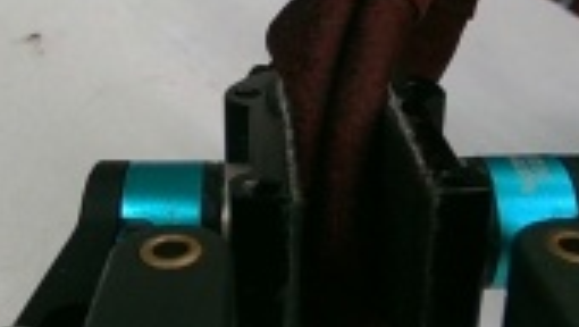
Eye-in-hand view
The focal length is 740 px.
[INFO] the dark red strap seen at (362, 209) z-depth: 9 cm.
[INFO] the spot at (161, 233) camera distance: 7 cm.
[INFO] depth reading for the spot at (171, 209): 8 cm.
